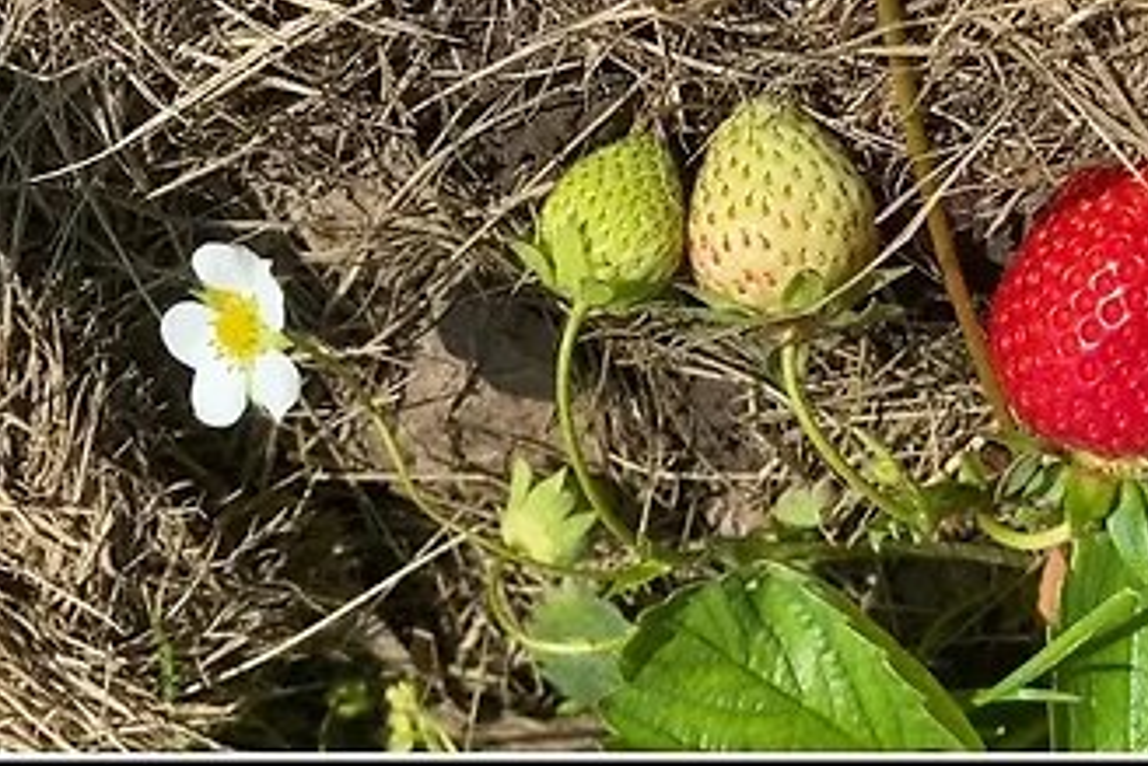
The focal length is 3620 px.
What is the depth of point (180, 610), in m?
0.506
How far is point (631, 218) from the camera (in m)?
0.460
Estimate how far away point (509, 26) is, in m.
0.467
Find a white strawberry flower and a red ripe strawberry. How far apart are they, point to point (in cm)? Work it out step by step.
White strawberry flower: at (232, 337), depth ≈ 47.5 cm
Red ripe strawberry: at (1125, 316), depth ≈ 45.7 cm
Offset across the image ≈ 11.6 cm
Depth offset = 47.5 − 45.7 = 1.8 cm
Distance = √(offset across the image² + depth offset²) = √(11.6² + 1.8²) = 11.7 cm
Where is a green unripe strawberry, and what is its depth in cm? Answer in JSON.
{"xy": [778, 211], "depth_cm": 45.6}
